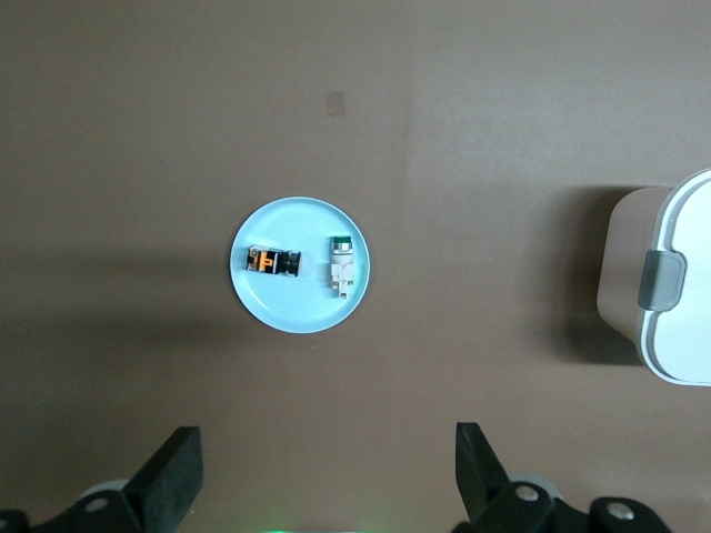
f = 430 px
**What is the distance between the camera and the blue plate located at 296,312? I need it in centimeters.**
60.2

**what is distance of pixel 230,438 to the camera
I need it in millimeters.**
642

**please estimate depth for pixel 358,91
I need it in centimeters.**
55.0

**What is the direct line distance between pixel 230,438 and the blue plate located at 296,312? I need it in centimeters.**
22.3

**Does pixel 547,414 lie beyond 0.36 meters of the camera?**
Yes

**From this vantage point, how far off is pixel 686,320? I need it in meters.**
0.458

